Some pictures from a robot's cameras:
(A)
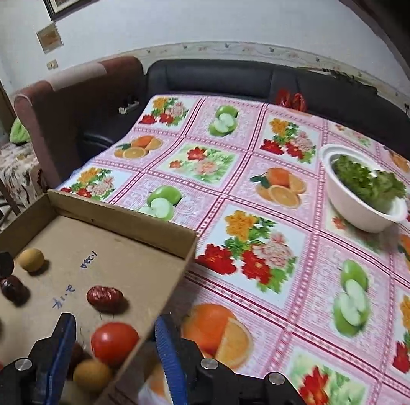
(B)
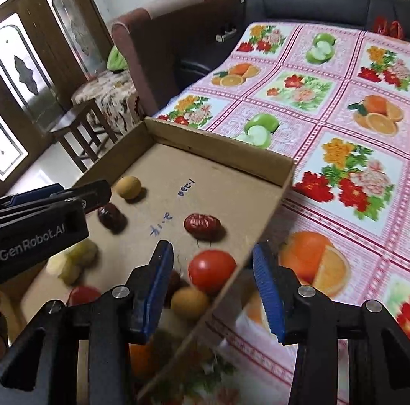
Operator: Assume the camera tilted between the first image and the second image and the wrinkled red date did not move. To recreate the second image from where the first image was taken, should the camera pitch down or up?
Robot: Down.
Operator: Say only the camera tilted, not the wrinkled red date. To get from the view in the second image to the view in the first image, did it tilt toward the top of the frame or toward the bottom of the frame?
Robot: Toward the top of the frame.
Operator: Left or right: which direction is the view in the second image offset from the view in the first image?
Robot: Left.
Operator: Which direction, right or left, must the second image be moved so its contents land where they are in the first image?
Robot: Left.
